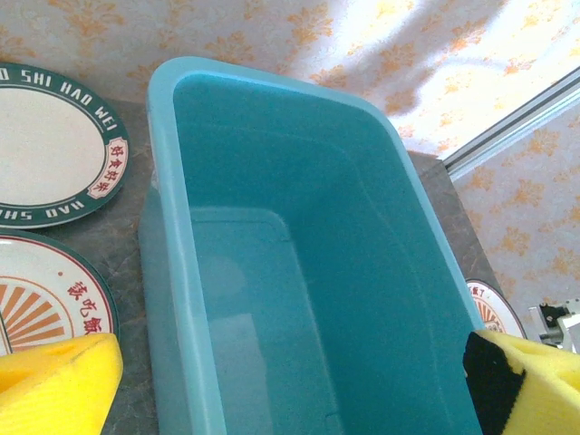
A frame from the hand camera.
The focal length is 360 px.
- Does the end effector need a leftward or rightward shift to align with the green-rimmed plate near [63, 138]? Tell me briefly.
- Easy: left.
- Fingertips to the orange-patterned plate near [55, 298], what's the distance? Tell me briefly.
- About 27.6 cm from the orange-patterned plate near [55, 298].
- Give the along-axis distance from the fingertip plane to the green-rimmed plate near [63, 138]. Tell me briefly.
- 28.1 cm or so.
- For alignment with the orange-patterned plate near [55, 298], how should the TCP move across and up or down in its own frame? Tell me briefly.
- Move 19.3 cm to the left and 11.4 cm down.
